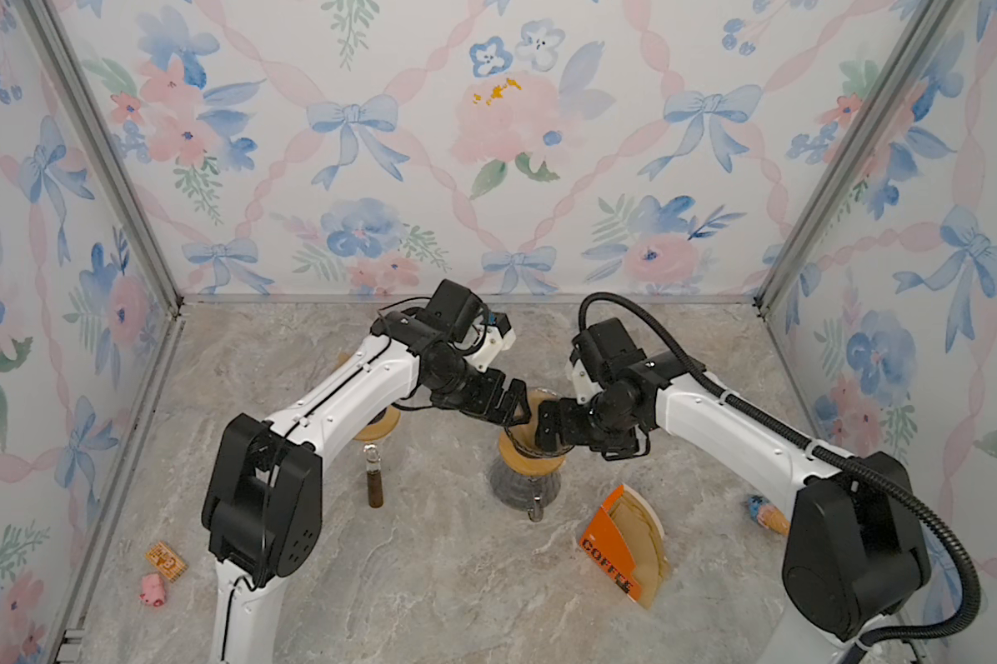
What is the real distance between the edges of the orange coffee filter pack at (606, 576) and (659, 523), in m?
0.108
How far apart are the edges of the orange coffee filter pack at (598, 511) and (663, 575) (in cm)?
14.4
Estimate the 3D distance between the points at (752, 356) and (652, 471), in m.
0.342
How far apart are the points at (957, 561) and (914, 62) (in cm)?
79.7
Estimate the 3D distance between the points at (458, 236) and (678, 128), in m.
0.414
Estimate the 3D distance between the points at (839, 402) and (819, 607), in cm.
69.3
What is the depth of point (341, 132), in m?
1.014
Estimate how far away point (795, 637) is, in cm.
57.3
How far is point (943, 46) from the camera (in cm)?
86.4
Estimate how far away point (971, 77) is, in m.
0.819
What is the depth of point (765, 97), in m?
0.970
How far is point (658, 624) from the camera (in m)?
0.852
